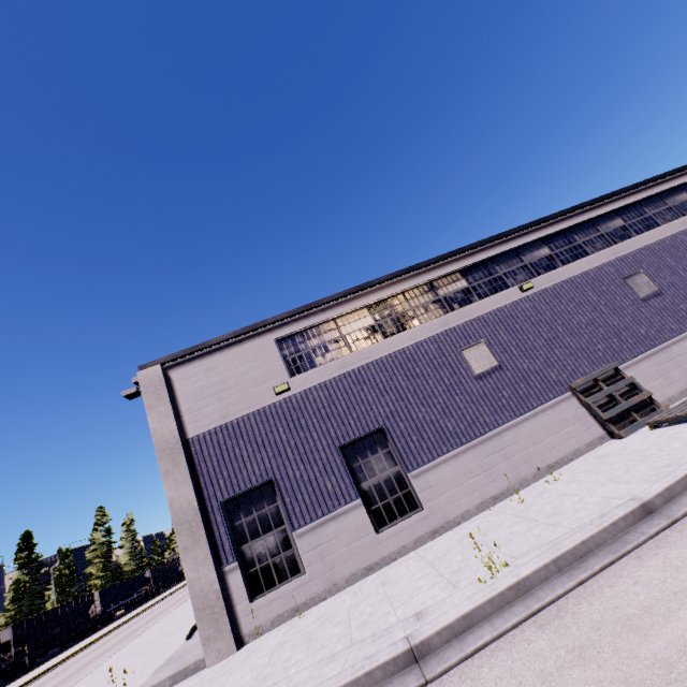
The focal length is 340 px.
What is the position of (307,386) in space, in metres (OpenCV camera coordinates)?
(-1.12, 1.36, 10.72)

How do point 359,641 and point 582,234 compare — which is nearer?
point 359,641

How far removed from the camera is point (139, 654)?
44.1ft

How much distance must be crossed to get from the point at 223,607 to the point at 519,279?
539 inches

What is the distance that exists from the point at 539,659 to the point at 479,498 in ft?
20.5

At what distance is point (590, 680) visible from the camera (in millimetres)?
3164

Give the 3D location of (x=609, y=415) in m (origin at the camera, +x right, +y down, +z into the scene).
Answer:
(7.89, 2.15, 10.20)

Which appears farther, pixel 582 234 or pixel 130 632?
pixel 130 632

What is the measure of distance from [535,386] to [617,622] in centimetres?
819

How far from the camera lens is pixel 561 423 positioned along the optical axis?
10.6m

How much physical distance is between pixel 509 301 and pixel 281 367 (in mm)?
8359

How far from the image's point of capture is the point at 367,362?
11.1 m

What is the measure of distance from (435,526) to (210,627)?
598cm

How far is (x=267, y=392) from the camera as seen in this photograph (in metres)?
10.6

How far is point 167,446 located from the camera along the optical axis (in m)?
9.65

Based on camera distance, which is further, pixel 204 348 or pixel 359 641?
pixel 204 348

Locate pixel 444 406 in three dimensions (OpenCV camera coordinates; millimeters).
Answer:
(3147, 1948, 10656)

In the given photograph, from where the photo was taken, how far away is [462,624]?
15.5ft

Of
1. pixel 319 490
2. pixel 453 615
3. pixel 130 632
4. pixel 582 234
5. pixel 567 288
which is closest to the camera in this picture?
pixel 453 615

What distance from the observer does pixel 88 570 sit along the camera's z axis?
6219 centimetres

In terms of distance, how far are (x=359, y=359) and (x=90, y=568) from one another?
264 ft

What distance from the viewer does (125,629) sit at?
95.8 ft

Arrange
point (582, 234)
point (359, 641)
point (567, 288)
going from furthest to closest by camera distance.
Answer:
1. point (582, 234)
2. point (567, 288)
3. point (359, 641)
